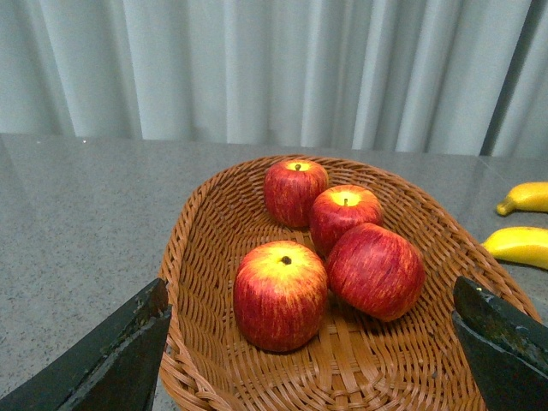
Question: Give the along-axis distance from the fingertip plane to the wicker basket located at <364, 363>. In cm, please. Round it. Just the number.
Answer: 7

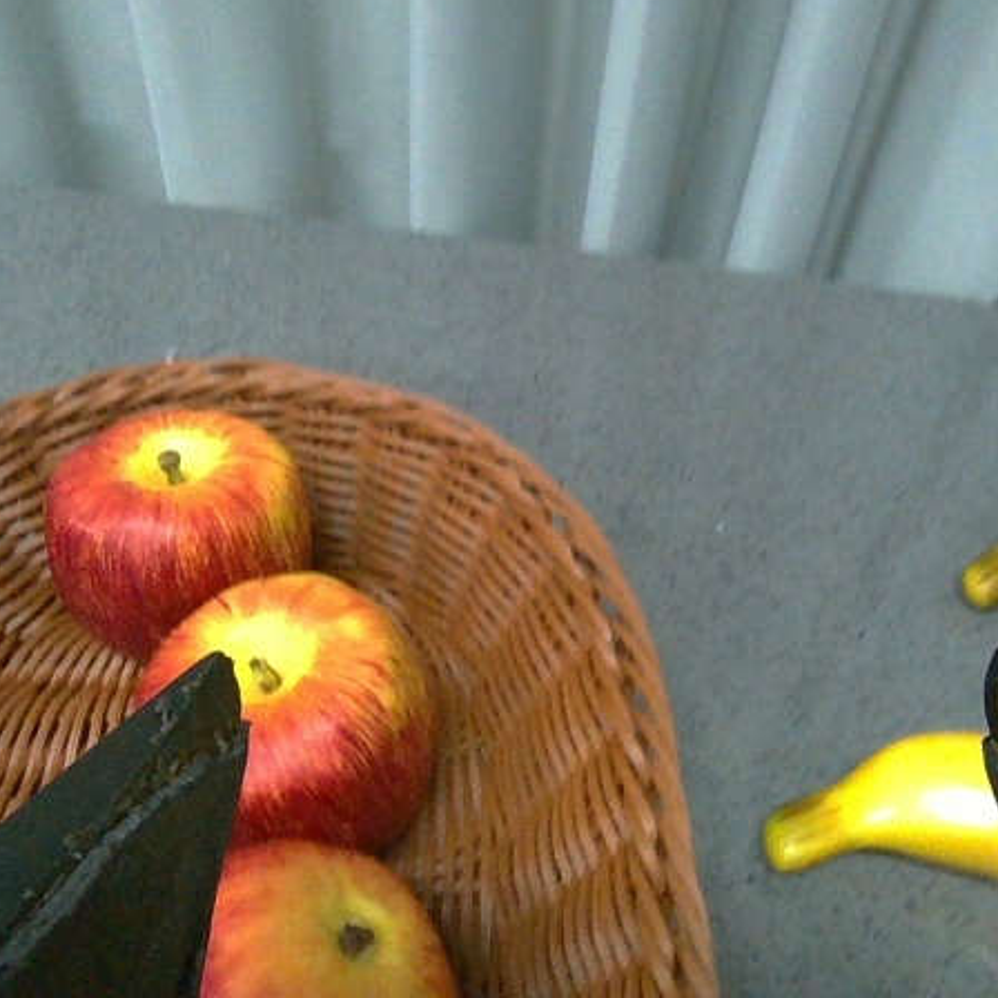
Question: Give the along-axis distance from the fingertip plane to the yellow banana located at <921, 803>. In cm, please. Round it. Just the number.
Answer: 9

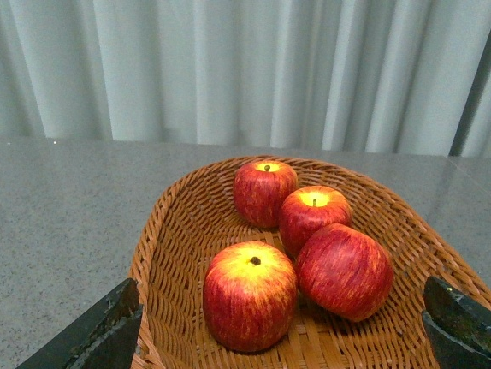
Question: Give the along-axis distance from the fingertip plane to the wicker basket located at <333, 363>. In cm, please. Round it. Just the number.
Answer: 7

